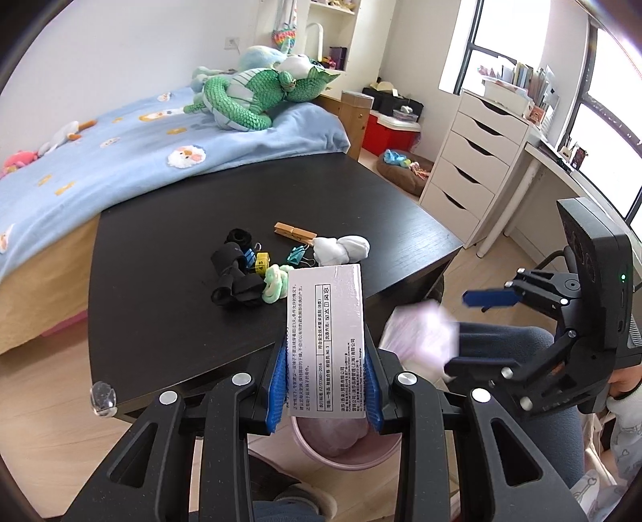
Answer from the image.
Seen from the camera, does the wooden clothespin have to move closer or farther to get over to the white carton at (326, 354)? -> Closer.
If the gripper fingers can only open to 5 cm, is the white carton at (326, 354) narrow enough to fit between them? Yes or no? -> Yes.
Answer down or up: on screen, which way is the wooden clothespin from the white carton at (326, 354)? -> Up.
